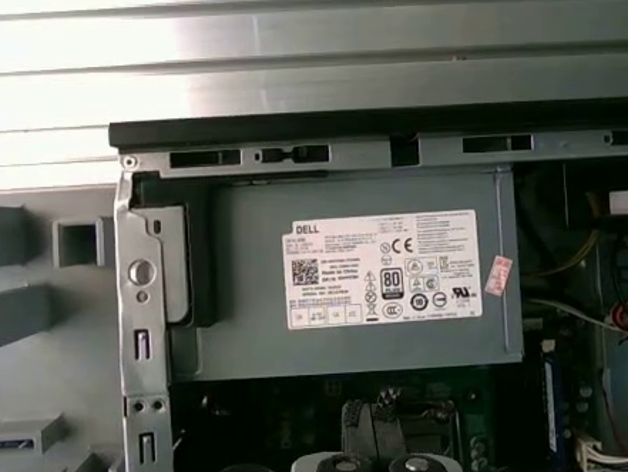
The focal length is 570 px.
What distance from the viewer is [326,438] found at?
36.3 cm

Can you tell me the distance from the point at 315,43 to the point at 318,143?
191 millimetres

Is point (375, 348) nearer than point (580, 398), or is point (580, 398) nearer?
point (375, 348)

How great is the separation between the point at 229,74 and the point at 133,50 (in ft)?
0.223

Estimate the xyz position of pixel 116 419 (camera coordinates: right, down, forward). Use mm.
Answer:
(-130, 120, 381)

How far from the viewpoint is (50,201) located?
0.379 metres

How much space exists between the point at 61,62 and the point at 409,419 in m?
0.331

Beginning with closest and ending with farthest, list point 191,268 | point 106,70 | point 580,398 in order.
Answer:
point 191,268, point 580,398, point 106,70

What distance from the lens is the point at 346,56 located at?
1.239 feet

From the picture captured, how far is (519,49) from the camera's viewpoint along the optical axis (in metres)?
0.375

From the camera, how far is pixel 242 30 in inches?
14.91

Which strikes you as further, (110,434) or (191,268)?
(110,434)

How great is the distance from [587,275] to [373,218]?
0.218m

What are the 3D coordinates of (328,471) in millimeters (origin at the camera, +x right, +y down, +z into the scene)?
(3, 44, 108)

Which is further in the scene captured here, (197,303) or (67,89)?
(67,89)

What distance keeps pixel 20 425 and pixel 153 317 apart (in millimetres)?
224

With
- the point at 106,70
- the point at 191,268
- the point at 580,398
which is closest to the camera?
the point at 191,268

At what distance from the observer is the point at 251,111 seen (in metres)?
0.380

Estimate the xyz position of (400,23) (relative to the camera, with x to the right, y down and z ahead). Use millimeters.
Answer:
(59, -145, 376)

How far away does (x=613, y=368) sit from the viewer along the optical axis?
368 mm

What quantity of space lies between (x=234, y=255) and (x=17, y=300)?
192mm

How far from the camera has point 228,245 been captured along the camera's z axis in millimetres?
224

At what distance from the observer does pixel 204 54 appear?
38.0cm
